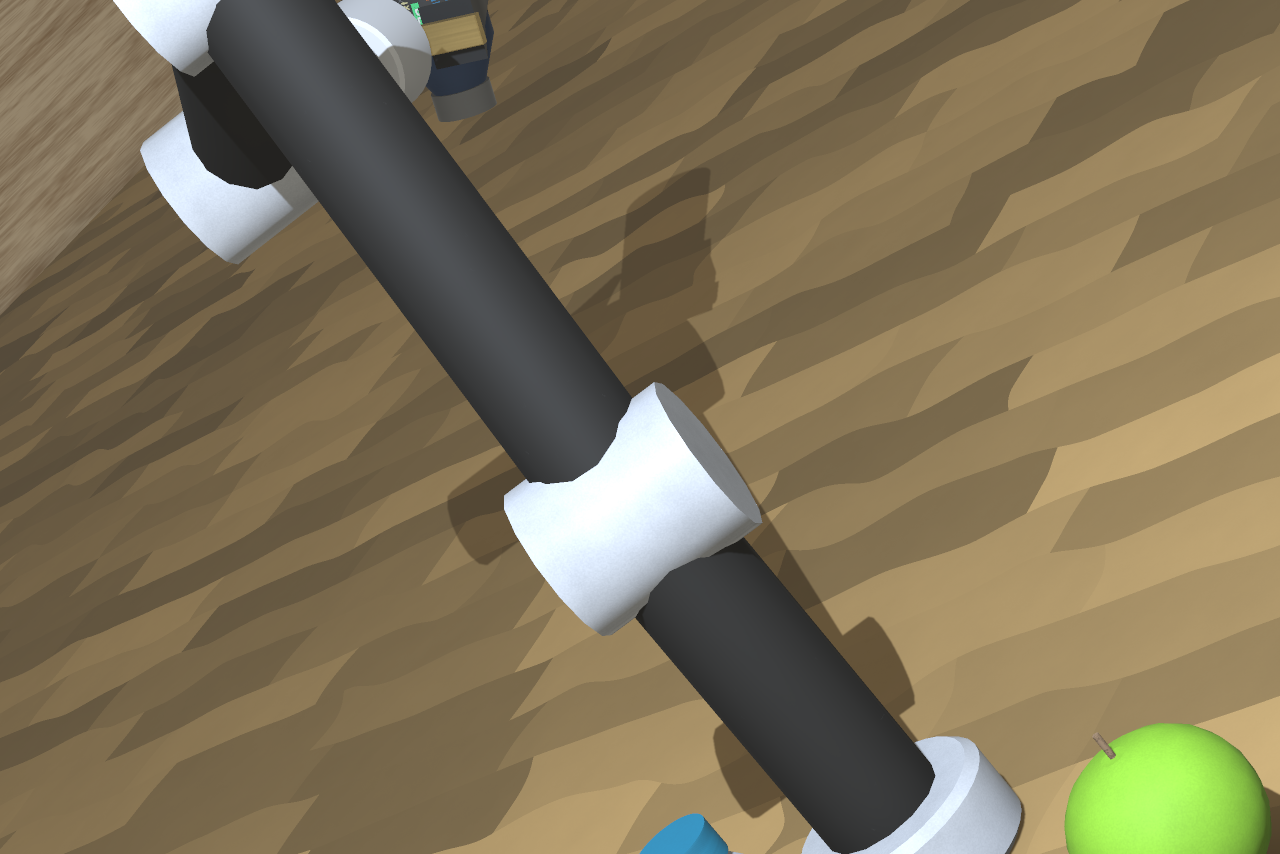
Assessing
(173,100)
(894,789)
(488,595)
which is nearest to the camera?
(894,789)

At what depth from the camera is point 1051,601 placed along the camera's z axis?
1432 mm

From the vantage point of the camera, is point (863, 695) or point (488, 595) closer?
point (863, 695)

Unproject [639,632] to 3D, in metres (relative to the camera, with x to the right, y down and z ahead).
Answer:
(0.000, 0.106, 1.745)

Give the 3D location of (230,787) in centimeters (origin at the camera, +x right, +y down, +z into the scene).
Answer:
(-24.2, 21.3, 200.3)

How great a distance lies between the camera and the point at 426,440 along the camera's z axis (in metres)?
2.354

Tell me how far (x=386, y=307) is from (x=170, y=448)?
25.9 cm

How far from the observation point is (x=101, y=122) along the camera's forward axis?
178.09 inches

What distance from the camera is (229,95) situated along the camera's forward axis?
4.335 feet

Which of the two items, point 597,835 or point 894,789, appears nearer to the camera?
point 894,789

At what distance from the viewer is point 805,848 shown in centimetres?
130.7

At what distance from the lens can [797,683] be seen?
1249 mm

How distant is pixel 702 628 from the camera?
124.0 cm

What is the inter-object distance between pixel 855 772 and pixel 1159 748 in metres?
0.168

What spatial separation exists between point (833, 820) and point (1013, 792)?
74 millimetres

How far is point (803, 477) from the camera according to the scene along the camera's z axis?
176.9cm

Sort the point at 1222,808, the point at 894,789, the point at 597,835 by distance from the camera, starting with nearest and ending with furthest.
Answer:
the point at 1222,808, the point at 894,789, the point at 597,835

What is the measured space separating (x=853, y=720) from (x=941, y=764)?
0.048m

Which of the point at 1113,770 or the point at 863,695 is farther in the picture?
the point at 863,695

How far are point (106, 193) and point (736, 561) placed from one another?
3.351 meters

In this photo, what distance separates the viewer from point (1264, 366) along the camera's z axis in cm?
148.3

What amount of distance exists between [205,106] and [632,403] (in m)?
0.228

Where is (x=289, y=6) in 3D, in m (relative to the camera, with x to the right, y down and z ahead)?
(-0.127, -0.153, 1.232)
